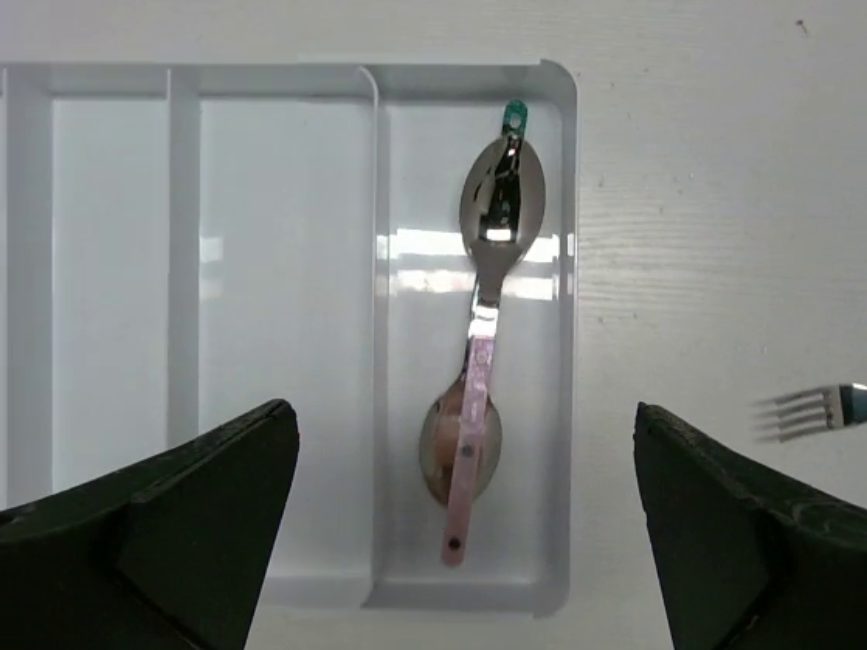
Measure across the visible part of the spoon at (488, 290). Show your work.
Real size ≈ 23.7 cm
Opposite edges: (443, 562), (519, 103)
Size in pixels = √((519 - 443)² + (562 - 103)²) = 465 px
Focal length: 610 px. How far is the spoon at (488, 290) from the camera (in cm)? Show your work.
Depth = focal length × real size / size in pixels = 610 × 23.7 / 465 = 31.1 cm
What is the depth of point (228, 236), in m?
0.323
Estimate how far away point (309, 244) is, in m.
0.323
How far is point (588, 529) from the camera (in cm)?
33.1
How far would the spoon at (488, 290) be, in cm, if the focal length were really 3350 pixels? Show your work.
Depth = focal length × real size / size in pixels = 3350 × 23.7 / 465 = 170.7 cm
